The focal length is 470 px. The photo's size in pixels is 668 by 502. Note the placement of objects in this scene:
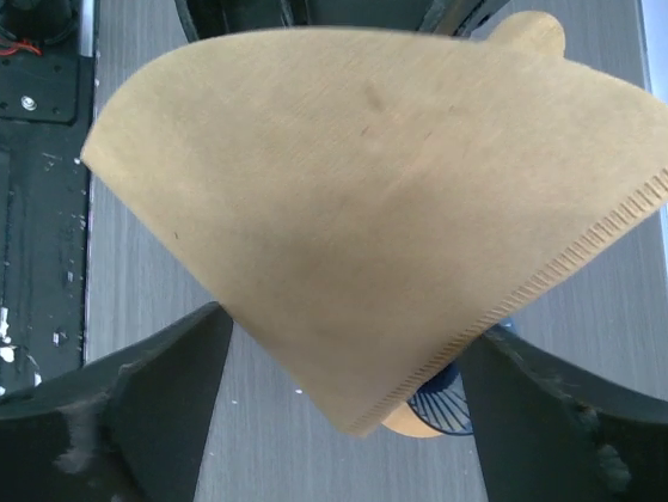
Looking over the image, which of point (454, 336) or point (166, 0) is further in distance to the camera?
point (166, 0)

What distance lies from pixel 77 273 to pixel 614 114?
1.429 ft

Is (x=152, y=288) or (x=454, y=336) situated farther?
(x=152, y=288)

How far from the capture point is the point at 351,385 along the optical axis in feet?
0.45

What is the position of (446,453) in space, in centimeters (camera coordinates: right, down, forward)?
(12.0, 21.7, 49.1)

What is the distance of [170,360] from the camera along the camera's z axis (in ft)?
0.34

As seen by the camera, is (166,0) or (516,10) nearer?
(166,0)

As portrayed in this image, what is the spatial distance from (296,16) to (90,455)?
0.10m

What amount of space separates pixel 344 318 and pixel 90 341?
1.199ft

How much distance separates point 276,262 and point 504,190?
59 mm

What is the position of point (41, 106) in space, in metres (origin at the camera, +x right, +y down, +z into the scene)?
(-0.262, -0.129, 0.426)

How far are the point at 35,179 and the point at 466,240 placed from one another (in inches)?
17.03

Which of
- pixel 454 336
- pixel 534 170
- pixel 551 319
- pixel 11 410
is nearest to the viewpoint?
pixel 11 410

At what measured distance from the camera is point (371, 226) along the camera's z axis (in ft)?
0.37

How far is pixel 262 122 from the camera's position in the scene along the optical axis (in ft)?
0.36

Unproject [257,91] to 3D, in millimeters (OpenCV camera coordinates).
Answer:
(-17, -36, 107)

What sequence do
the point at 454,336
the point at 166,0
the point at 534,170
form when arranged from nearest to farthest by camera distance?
the point at 534,170 < the point at 454,336 < the point at 166,0

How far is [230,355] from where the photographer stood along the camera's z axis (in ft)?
1.46

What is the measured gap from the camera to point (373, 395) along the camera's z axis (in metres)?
0.14

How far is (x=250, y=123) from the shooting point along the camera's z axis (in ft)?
0.36

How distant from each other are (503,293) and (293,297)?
54 millimetres

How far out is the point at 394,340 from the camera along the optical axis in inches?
5.00

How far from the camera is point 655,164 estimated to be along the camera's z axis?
0.10m
